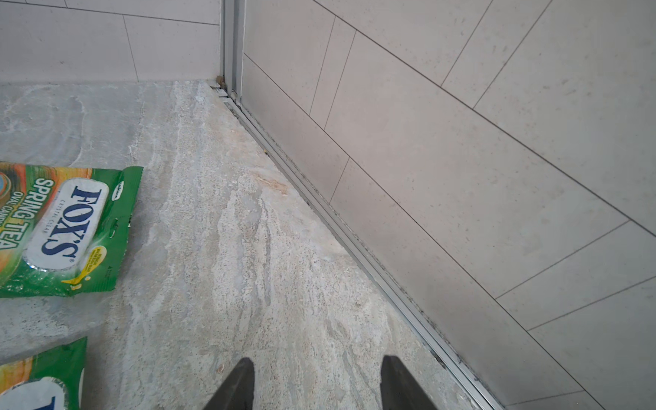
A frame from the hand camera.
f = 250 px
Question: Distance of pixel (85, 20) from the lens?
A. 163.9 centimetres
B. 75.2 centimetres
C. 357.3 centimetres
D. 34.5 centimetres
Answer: D

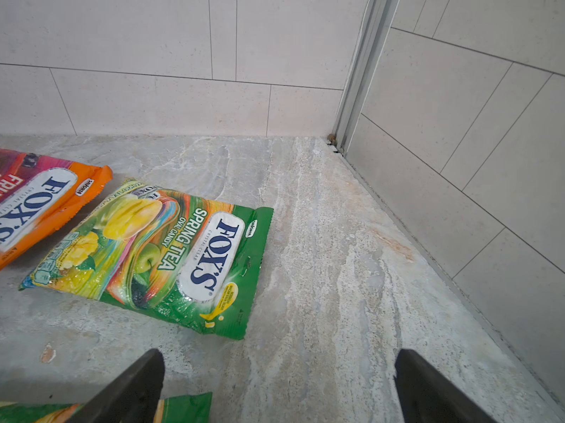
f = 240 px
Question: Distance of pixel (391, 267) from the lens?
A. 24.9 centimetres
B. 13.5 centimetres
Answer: A

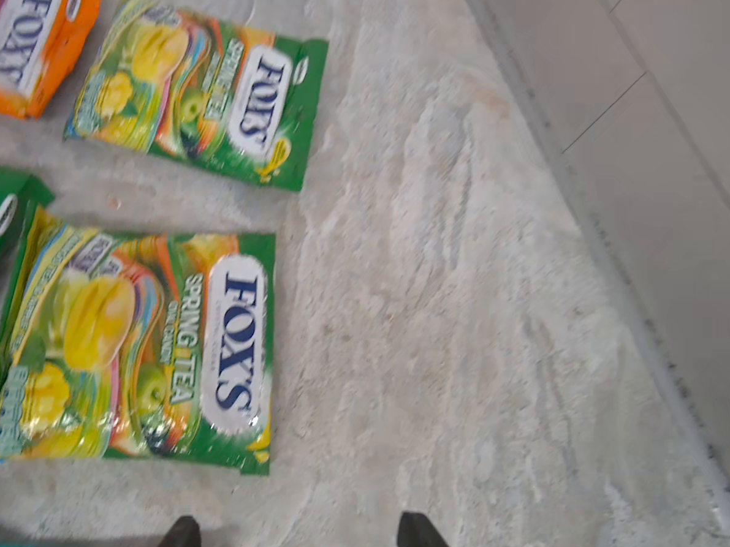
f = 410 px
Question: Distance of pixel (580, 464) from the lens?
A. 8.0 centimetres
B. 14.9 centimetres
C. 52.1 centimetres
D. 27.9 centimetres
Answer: D

